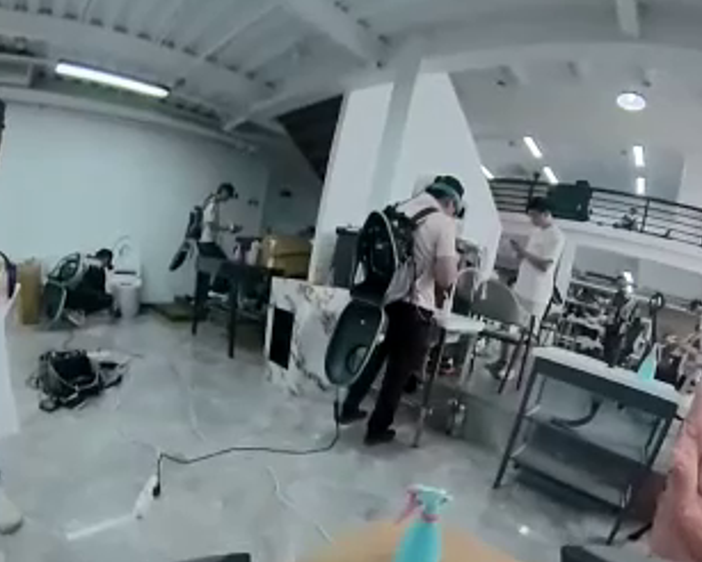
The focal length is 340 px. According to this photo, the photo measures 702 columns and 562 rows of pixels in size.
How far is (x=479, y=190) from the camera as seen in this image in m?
5.173

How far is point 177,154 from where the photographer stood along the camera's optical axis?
479.2 centimetres

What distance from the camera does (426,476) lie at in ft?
4.956

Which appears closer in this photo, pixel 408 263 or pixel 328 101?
pixel 408 263

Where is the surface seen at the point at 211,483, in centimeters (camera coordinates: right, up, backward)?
(-62.5, -80.9, -125.7)

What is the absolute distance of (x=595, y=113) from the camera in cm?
599.1

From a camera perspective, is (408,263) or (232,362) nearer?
(408,263)

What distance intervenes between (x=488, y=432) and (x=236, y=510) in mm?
1618

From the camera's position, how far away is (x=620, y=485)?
1.215 metres

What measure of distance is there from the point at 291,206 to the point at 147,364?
3.443 meters

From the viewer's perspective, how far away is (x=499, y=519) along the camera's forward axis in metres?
1.172

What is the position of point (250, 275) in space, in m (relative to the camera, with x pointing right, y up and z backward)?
(-0.913, 0.071, -3.210)

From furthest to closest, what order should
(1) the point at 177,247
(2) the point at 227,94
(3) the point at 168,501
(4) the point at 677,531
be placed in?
(1) the point at 177,247 → (2) the point at 227,94 → (3) the point at 168,501 → (4) the point at 677,531

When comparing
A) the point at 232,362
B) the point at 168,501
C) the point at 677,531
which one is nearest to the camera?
the point at 677,531

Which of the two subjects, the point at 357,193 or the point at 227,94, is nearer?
the point at 357,193

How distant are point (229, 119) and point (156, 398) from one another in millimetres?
3916

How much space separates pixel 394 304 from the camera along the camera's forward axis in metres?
1.674

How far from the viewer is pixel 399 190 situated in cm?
267.2

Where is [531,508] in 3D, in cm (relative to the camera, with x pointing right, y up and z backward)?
(87.5, -107.9, -126.8)

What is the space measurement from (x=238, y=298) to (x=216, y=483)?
247.4 cm

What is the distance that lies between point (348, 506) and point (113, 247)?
182.11 inches

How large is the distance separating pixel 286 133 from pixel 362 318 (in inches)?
144.78

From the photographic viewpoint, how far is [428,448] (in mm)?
1817
